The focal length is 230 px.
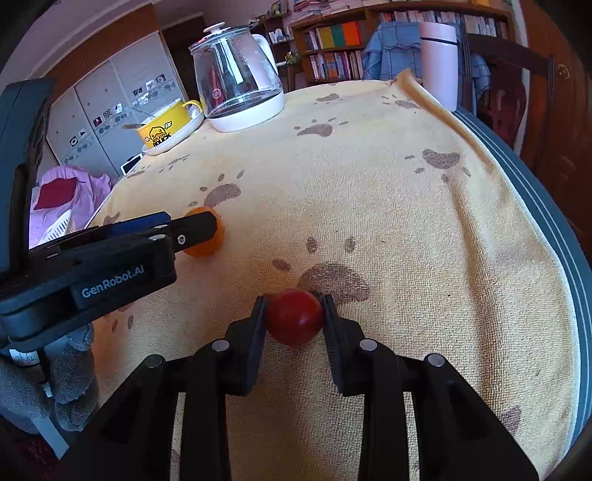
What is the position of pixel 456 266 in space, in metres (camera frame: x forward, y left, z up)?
(0.117, -0.103, -0.014)

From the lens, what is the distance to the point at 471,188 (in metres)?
0.147

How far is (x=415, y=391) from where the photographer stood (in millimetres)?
60

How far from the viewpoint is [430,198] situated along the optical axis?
0.158 meters

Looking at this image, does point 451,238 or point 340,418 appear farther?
point 451,238

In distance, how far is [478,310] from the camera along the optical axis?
0.306 feet

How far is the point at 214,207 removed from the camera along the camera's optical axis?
218mm

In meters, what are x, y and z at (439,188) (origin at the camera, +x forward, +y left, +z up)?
(0.161, -0.124, 0.047)

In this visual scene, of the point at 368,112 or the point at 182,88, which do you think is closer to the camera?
the point at 368,112

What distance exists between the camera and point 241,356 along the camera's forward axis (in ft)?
0.239

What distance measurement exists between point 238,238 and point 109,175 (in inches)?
153.20

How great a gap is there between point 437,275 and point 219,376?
126 millimetres

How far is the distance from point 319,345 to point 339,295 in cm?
3.2

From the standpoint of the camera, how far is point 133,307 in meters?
0.161

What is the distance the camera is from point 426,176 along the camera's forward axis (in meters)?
0.174

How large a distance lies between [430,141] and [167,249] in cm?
26.8

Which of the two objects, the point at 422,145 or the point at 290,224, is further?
the point at 422,145

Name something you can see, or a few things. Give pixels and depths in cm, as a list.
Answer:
- red tomato [294,317]: 10.1 cm
